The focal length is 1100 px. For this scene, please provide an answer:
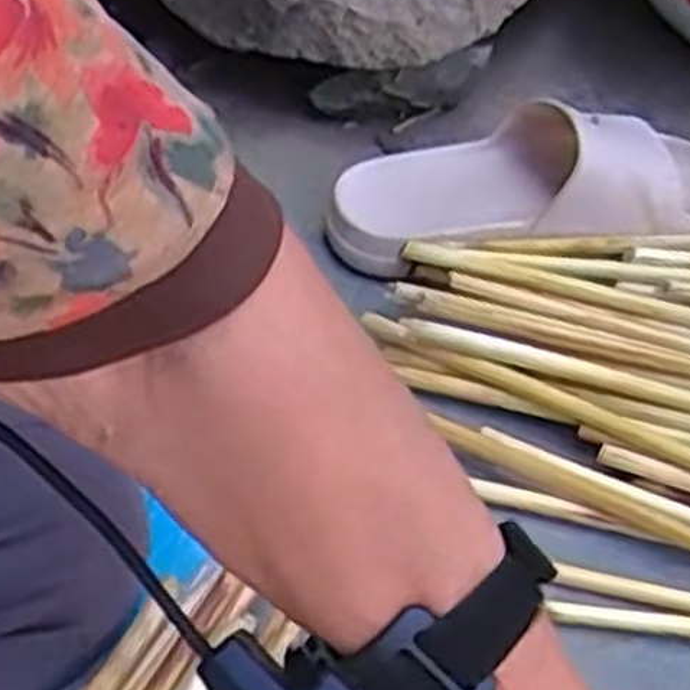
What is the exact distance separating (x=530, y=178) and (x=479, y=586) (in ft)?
1.379

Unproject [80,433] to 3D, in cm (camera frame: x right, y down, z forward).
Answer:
(-6.7, 2.3, 28.5)

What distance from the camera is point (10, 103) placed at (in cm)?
21.3

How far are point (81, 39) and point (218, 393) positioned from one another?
3.31 inches

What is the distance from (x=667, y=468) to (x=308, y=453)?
30.8 cm

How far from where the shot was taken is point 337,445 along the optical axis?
0.883 feet

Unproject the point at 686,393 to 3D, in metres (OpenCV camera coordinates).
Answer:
(0.174, 0.025, 0.548)

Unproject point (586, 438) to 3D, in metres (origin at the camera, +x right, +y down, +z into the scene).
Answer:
(0.122, 0.047, 0.543)

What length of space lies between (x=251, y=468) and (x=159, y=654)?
191 millimetres

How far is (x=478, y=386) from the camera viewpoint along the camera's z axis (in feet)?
1.863

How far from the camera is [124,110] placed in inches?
9.32

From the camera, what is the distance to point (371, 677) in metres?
0.298

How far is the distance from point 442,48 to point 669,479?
317 mm

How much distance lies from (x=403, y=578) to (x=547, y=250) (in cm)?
36.4

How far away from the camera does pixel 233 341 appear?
261mm

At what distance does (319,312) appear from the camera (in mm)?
273

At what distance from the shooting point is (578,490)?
20.63 inches

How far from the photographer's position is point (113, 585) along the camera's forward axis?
0.436m
